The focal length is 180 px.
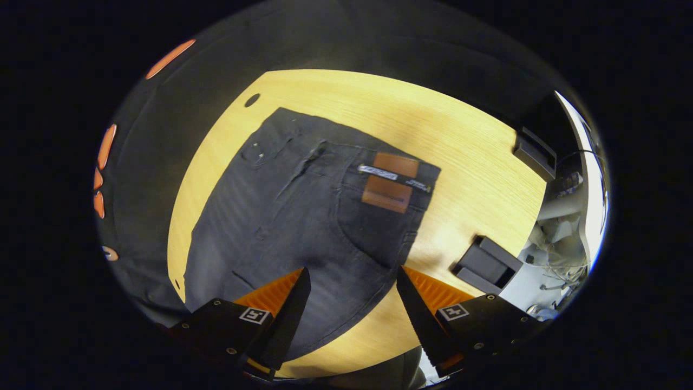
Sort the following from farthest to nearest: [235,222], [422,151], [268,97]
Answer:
[268,97], [235,222], [422,151]

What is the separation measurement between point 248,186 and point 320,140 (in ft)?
0.48

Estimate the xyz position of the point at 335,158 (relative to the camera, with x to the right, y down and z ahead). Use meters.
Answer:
(-0.015, -0.055, 0.200)

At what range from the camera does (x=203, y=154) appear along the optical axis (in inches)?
14.37

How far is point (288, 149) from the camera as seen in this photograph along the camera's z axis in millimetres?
245

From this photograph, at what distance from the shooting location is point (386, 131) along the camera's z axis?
213 mm

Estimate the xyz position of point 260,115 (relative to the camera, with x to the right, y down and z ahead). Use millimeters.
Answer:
(-194, -212, 309)

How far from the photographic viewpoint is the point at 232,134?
1.078 feet

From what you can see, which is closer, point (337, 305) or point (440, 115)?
point (337, 305)

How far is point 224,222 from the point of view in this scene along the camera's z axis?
0.834 ft

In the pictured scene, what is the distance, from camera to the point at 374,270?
0.542ft

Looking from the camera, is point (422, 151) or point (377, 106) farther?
point (377, 106)

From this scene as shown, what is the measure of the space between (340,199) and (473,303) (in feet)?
0.54

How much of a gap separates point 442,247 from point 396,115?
204mm

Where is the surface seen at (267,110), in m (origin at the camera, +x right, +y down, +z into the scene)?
(-0.176, -0.221, 0.306)

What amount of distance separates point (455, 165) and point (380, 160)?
0.310ft

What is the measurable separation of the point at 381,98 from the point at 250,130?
0.28 m

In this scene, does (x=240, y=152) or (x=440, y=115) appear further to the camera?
(x=240, y=152)

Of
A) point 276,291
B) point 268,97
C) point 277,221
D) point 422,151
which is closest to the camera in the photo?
point 276,291

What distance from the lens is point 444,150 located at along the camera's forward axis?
0.18 meters

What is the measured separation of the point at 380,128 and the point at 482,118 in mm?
165

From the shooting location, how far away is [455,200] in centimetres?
16.9

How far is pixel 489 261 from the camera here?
13.3 cm
